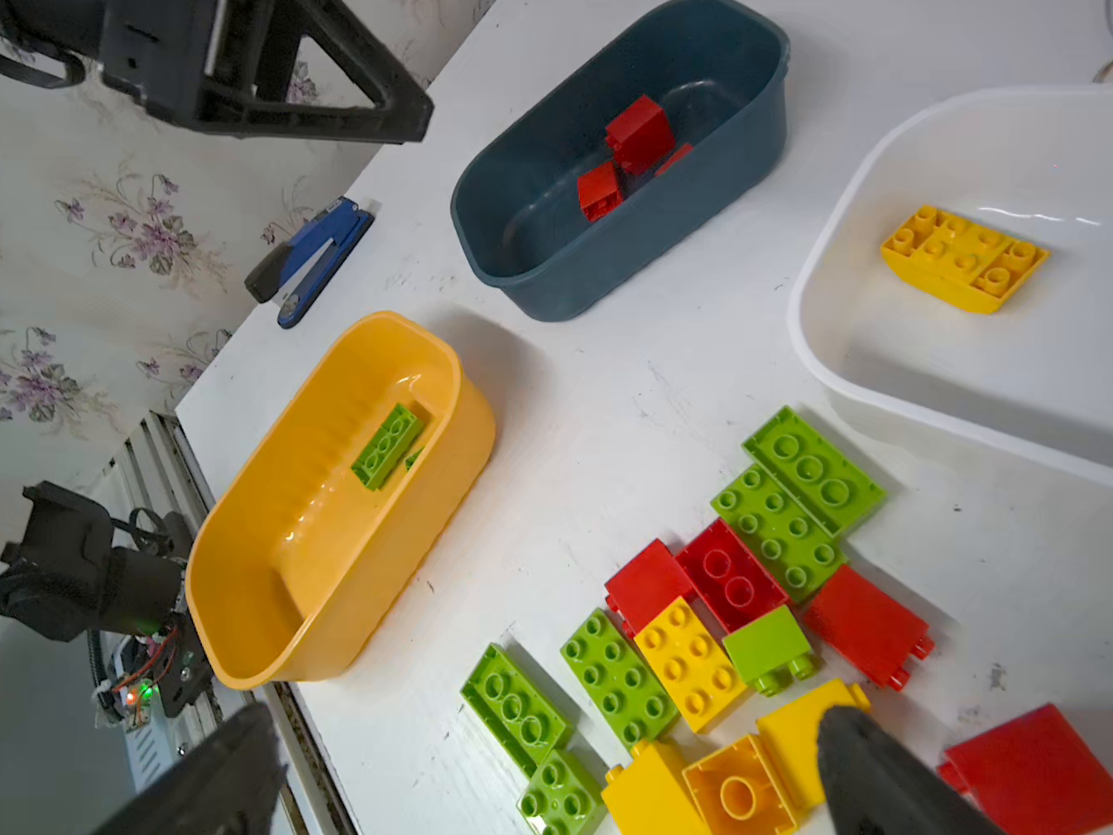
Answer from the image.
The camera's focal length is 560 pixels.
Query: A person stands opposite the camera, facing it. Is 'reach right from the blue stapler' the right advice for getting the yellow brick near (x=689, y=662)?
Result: no
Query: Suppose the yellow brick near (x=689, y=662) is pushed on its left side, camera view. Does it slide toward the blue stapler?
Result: no
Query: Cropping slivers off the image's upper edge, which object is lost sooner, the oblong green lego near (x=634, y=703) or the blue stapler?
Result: the blue stapler
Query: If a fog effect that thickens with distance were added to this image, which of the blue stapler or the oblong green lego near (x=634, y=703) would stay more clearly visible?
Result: the oblong green lego
